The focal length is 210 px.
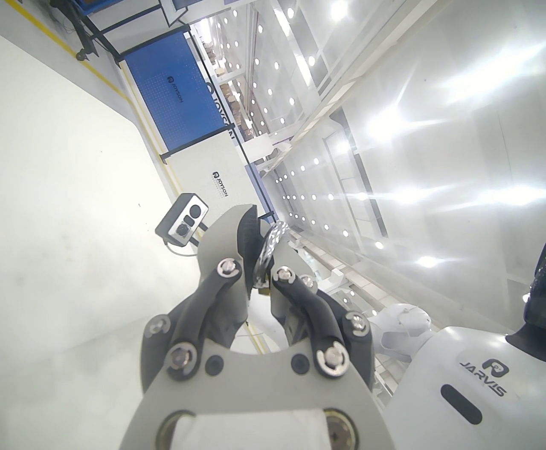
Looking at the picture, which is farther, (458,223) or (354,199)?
(354,199)

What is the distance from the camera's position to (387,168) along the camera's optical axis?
413.4 centimetres

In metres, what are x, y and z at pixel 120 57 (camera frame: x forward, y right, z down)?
(2.592, -1.976, -2.292)

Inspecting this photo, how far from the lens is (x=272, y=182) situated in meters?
7.190

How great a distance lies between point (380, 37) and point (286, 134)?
3.335 m

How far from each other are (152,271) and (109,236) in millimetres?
113

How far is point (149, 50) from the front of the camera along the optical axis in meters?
2.660

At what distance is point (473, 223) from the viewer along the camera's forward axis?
3.168 m

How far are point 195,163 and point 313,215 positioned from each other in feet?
17.345

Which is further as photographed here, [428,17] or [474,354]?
[428,17]

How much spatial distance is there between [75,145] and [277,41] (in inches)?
241.39

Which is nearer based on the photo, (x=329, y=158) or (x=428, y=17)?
(x=428, y=17)

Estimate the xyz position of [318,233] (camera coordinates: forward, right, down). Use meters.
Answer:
(7.475, 1.958, 0.321)

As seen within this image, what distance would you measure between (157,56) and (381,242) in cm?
578.6

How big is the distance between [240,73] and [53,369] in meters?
7.612

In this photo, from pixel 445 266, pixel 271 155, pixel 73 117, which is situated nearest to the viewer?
pixel 73 117

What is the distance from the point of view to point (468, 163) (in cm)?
290.8

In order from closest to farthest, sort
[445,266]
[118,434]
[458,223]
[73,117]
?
[118,434]
[73,117]
[458,223]
[445,266]

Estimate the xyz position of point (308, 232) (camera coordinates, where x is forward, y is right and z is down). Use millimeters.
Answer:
(7730, 1635, 283)

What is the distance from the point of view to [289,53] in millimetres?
4566

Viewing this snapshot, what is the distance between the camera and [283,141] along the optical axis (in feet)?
21.071

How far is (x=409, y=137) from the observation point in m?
3.501

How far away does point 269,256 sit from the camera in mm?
103
